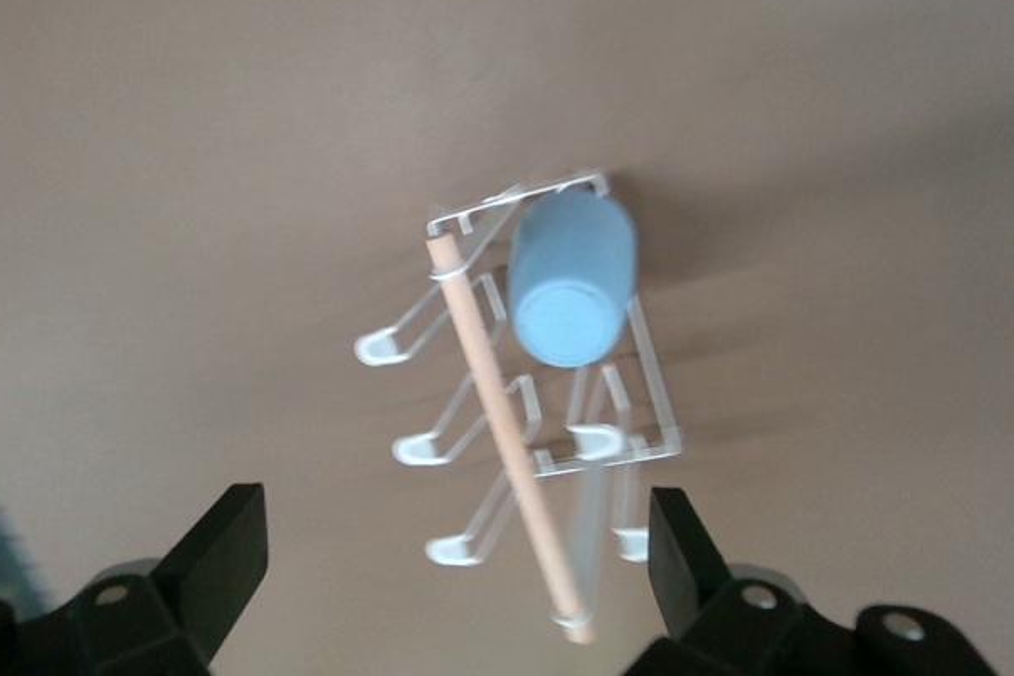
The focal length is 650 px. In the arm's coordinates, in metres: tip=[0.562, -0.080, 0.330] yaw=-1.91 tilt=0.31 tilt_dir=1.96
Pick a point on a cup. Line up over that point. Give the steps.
Cup: pixel (572, 281)
Where the gripper would land: (557, 306)
Offset right in the image ≈ 0.008 m
Offset up in the image ≈ 0.013 m
Image right, in the arm's axes = (cos(yaw), sin(yaw)) = (cos(-1.91), sin(-1.91)) = (-0.333, -0.943)
Image up, in the arm's axes = (-sin(yaw), cos(yaw)) = (0.943, -0.333)
Move = offset right × image right + offset up × image up = 0.008 × (-0.333, -0.943) + 0.013 × (0.943, -0.333) = (0.010, -0.012) m
Target = tip + move = (0.562, -0.080) + (0.010, -0.012) = (0.572, -0.092) m
Length of the move = √(0.010² + (-0.012)²) = 0.016 m
Lined up before the move (within 0.02 m)? 0.016 < 0.02, so yes
